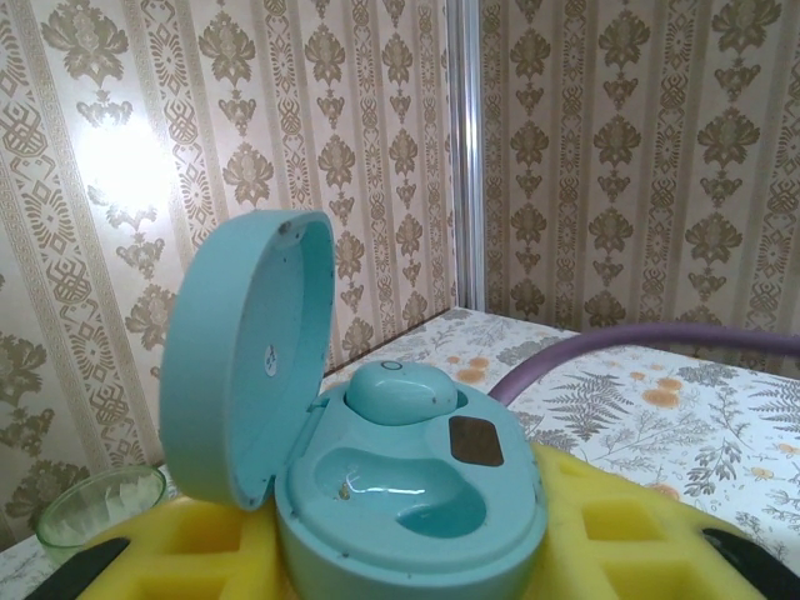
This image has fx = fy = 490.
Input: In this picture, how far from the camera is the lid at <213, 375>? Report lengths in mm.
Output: Looking through the camera, the lid at <213, 375> is about 50 millimetres away.
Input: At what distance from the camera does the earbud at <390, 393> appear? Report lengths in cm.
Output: The earbud at <390, 393> has a depth from the camera of 8.6 centimetres.
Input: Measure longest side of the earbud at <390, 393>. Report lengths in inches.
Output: Tip to tip, the earbud at <390, 393> measures about 0.8 inches.
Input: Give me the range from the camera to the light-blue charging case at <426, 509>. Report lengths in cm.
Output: Measured from the camera, the light-blue charging case at <426, 509> is 6.9 centimetres away.
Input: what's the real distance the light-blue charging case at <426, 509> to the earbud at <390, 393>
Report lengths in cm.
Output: A string stretched from the light-blue charging case at <426, 509> to the earbud at <390, 393> would measure 2.3 centimetres.
